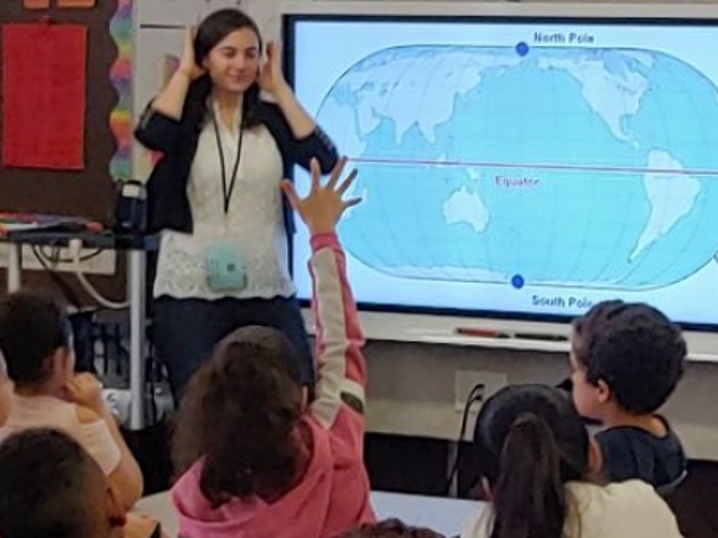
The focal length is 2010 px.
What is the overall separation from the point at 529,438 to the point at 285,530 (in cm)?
60

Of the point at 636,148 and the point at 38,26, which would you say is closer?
the point at 636,148

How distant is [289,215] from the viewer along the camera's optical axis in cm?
553

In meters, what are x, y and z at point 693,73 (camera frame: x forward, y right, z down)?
(5.22, 0.87, -0.51)

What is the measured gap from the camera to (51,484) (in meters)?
2.45

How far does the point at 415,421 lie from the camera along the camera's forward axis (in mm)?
5663

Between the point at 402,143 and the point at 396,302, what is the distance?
441 millimetres

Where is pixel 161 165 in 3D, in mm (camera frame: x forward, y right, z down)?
(5042, -492, -257)

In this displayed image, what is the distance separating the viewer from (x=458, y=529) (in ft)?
11.5

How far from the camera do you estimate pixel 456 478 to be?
5.72 metres

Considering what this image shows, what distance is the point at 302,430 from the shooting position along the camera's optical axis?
3.00 metres

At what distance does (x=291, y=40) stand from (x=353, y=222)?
537 mm

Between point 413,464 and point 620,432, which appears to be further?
point 413,464

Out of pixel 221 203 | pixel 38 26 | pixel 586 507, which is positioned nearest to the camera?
pixel 586 507

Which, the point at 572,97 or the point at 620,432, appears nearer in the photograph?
the point at 620,432

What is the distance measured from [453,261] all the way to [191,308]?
832mm

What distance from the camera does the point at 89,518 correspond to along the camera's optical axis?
249 cm

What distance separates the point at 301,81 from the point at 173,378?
3.31 feet

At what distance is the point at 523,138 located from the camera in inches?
213

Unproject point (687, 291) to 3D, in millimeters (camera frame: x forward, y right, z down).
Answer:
(5265, 862, 58)

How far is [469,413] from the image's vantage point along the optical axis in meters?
5.58

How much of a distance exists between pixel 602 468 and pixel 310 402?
20.1 inches

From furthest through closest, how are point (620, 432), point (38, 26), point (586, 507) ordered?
1. point (38, 26)
2. point (620, 432)
3. point (586, 507)
